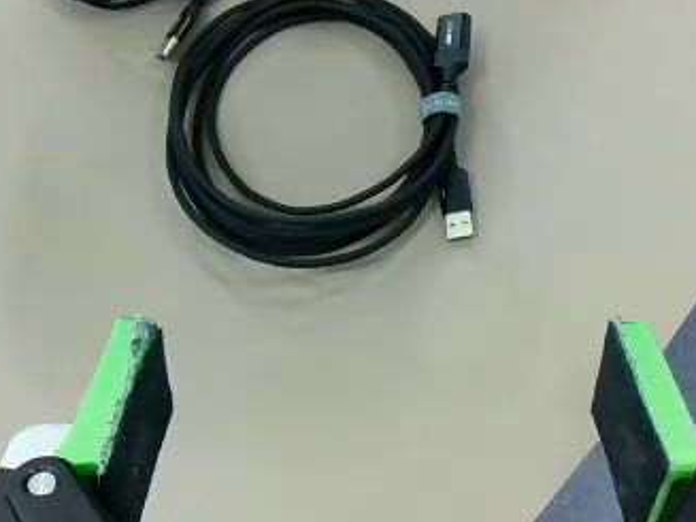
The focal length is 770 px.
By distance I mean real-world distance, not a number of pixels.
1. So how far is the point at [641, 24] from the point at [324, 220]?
20.1 cm.
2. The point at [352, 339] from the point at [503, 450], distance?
8.6 cm.
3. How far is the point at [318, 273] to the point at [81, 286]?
12.3 cm.
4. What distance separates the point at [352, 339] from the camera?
35.5 cm.
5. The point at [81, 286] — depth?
38.0 cm.
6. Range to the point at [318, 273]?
36.6 cm.
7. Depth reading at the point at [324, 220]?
35.2 cm.
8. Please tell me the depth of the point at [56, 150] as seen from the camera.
40.2 cm.
